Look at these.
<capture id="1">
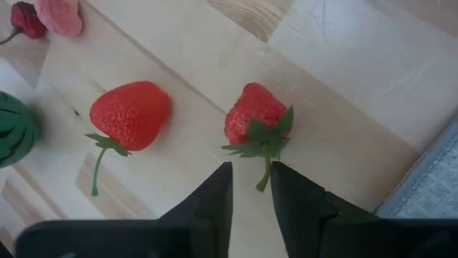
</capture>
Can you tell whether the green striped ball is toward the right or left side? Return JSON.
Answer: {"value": "left"}
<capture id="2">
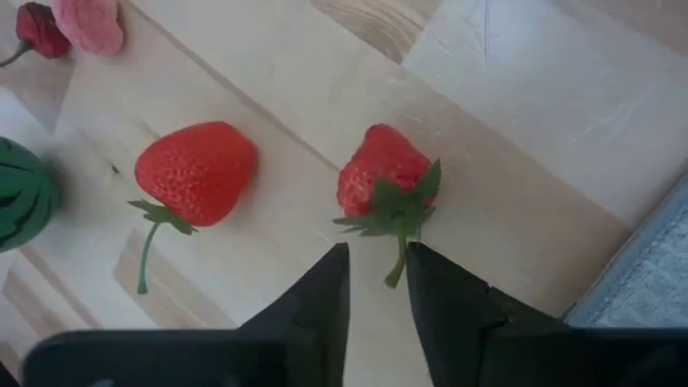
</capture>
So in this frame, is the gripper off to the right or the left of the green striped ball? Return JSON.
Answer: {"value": "right"}
